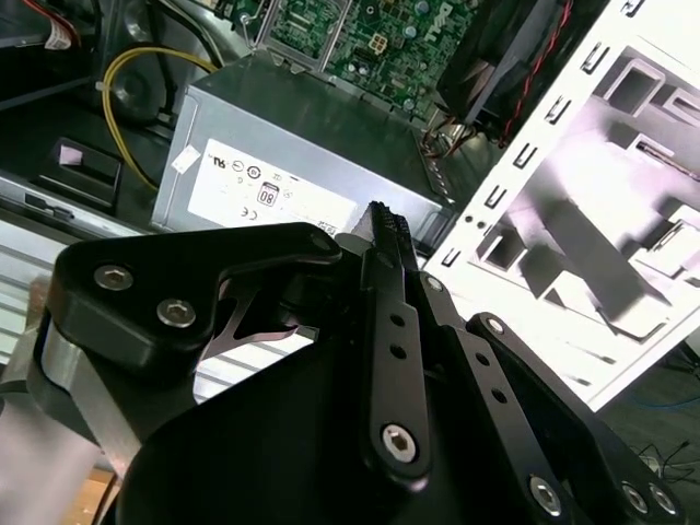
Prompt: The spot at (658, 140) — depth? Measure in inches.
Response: 13.6 inches or so.

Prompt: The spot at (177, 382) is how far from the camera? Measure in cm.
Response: 7.5 centimeters or so.

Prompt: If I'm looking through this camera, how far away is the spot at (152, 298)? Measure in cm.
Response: About 7.5 centimeters.

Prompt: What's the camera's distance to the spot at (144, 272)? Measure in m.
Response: Its depth is about 0.079 meters.

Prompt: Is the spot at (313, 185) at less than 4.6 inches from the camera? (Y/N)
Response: N

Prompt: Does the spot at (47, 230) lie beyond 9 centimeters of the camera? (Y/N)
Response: Y

